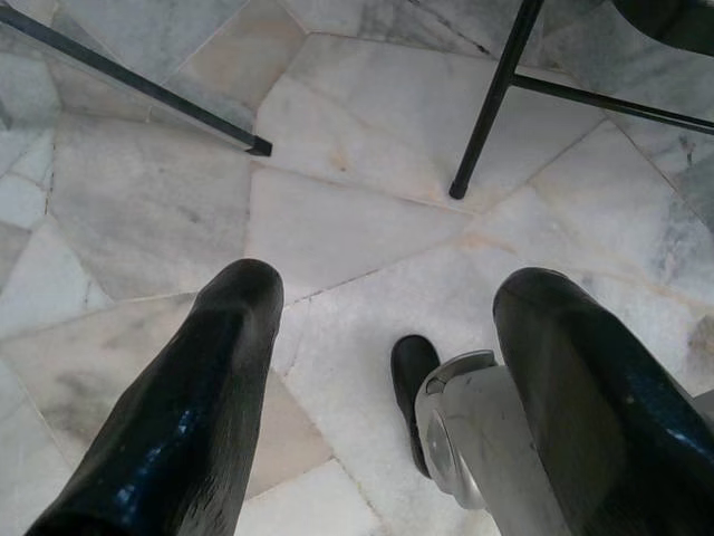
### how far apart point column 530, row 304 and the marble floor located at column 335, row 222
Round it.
About 0.57 m.

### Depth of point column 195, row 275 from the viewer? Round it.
About 0.65 m.

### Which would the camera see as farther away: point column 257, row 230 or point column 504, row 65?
Point column 257, row 230.

